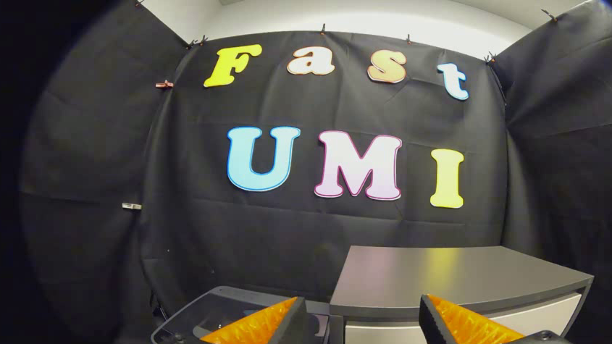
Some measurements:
<question>Camera distance of pixel (471,162) in mm?</question>
<answer>~881 millimeters</answer>
<question>I'd like the distance from the camera to pixel (287,185). Give it in mm.</question>
<answer>~966 millimeters</answer>
<question>Would you say pixel (368,204) lies more than 1600 millimeters from where the camera is? (Y/N)</question>
<answer>N</answer>
<question>Next, the distance between pixel (368,204) and pixel (414,136). Give it in mm.</question>
<answer>~408 millimeters</answer>
<question>For this image, determine the depth of pixel (311,119). Give it in mm.</question>
<answer>~1033 millimeters</answer>
<question>What's the distance to pixel (300,273) from the camera position in mm?</question>
<answer>~871 millimeters</answer>
<question>I need to know if pixel (271,151) is closer than 1400 millimeters to the camera. (Y/N)</question>
<answer>Y</answer>
<question>depth of pixel (414,136)
Give it in mm.</question>
<answer>~959 millimeters</answer>
